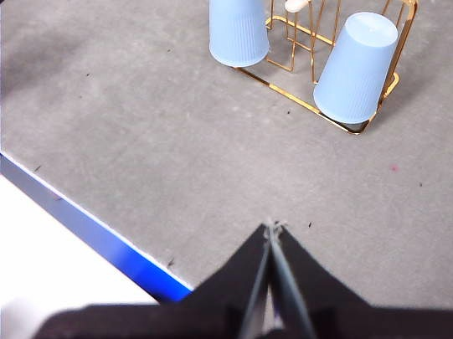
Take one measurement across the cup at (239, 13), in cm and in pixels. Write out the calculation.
Physical size: about 6.6 cm
Edge pixels: (209, 13), (264, 13)
Apparent size = 264 - 209 = 55 px
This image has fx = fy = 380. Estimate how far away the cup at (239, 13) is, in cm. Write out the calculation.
Distance from the camera = focal length * physical size / apparent size = 380 * 6.6 / 55 = 45.6 cm
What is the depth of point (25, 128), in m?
0.500
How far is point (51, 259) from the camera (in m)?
0.415
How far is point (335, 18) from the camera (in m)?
0.611
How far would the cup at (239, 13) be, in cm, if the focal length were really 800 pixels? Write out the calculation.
Distance from the camera = focal length * physical size / apparent size = 800 * 6.6 / 55 = 96.0 cm
